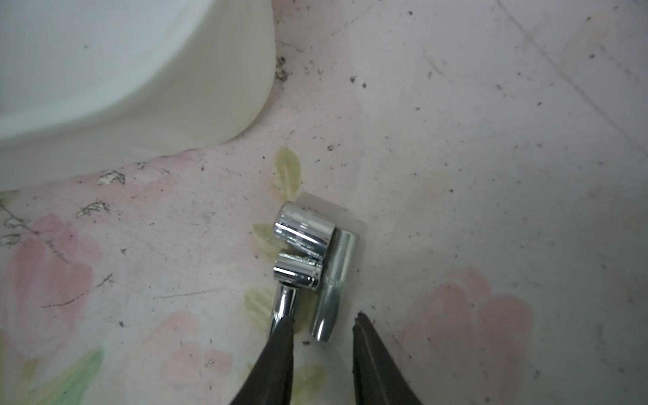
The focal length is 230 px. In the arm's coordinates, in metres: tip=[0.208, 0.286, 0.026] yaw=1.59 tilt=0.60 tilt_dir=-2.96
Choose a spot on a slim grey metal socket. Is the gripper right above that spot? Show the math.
Slim grey metal socket: pixel (338, 265)
Where the gripper would land: (323, 322)
Offset right in the image ≈ 0.006 m
Offset up in the image ≈ 0.024 m
Image right, in the arm's axes = (cos(yaw), sin(yaw)) = (cos(1.59), sin(1.59)) = (-0.019, 1.000)
Image up, in the arm's axes = (-sin(yaw), cos(yaw)) = (-1.000, -0.019)
Move = offset right * image right + offset up * image up = 0.006 * (-0.019, 1.000) + 0.024 * (-1.000, -0.019) = (-0.024, 0.006) m
Target = tip + move = (0.208, 0.286) + (-0.024, 0.006) = (0.184, 0.292) m
Length of the move = sqrt((-0.024)^2 + 0.006^2) = 0.025 m
Lined up (within 0.02 m)? 0.025 >= 0.02, so no
